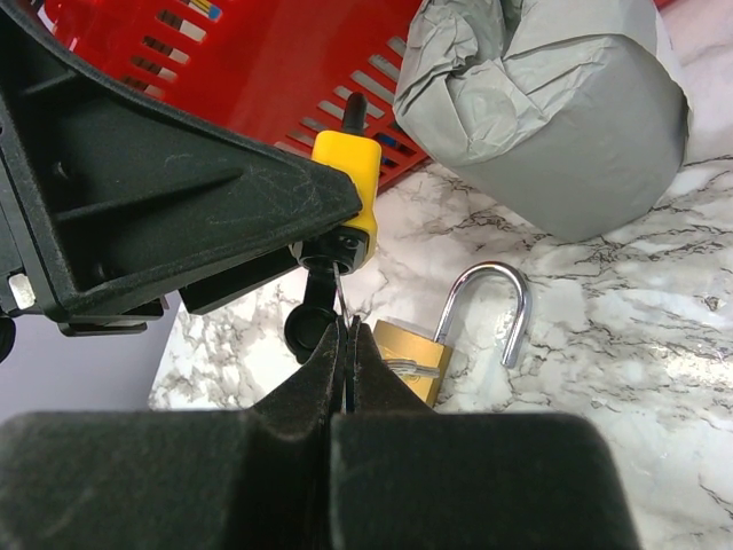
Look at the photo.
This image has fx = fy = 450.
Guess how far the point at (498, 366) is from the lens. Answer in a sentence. Seen from the camera, the point at (498, 366) lies at a depth of 26.8 centimeters.
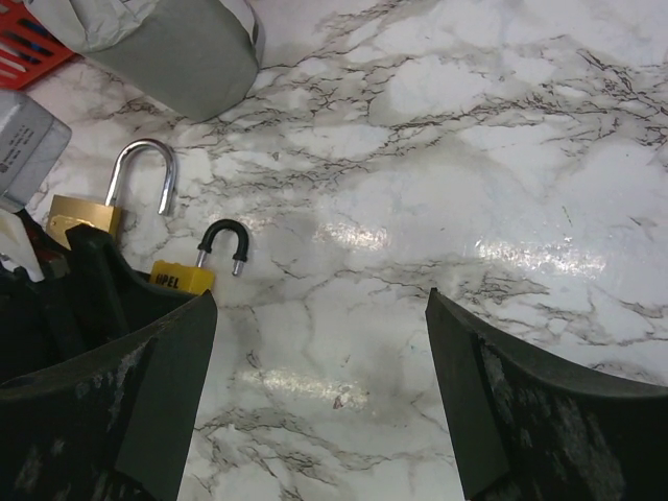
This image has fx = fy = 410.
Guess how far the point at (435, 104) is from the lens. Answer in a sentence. Seen from the camera, the point at (435, 104) lies at a depth of 28.0 centimeters.
